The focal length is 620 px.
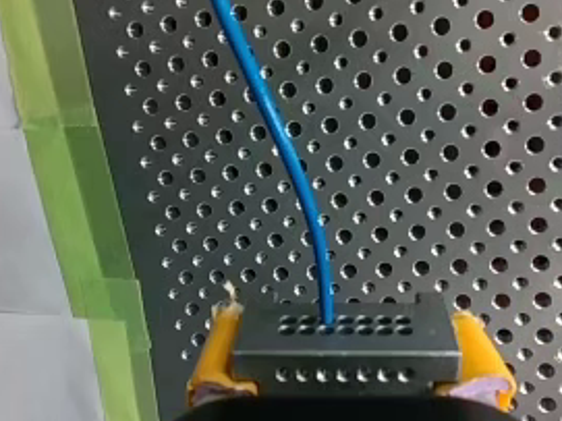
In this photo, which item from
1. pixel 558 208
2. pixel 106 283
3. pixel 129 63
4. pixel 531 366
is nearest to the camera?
pixel 558 208

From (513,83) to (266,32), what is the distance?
4.94 inches

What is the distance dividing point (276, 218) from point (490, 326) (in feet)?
0.43

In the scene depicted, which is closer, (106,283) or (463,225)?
(463,225)

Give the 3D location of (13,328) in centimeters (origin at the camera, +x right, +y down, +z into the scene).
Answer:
(-17.7, 7.9, 43.1)

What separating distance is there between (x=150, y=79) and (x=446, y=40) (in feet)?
0.52

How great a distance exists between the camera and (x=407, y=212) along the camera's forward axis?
32.3 centimetres

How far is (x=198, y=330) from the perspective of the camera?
1.255 ft

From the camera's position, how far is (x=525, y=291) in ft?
1.02

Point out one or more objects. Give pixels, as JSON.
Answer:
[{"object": "thin blue cable", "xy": [278, 139]}]

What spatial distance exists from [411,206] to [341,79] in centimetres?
7.4

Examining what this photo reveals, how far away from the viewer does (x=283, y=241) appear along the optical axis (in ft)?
1.17

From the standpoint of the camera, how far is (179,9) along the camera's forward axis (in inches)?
13.24

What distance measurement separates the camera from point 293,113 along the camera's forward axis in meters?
0.33

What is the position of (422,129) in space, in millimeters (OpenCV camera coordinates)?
(71, -41, 310)

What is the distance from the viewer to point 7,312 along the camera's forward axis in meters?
0.43

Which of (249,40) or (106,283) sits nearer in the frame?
(249,40)

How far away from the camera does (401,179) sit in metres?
0.32
